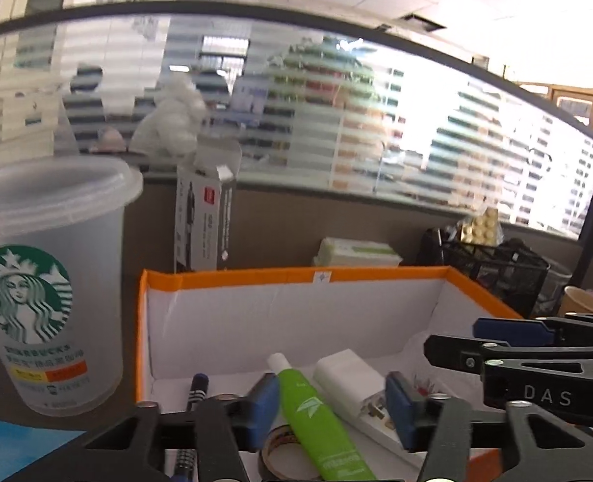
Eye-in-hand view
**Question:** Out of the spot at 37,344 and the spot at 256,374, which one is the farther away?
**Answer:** The spot at 256,374

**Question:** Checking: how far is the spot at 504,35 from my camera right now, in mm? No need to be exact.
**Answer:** 3519 millimetres

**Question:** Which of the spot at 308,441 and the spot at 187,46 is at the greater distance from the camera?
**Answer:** The spot at 187,46

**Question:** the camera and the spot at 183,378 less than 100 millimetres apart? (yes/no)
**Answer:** No

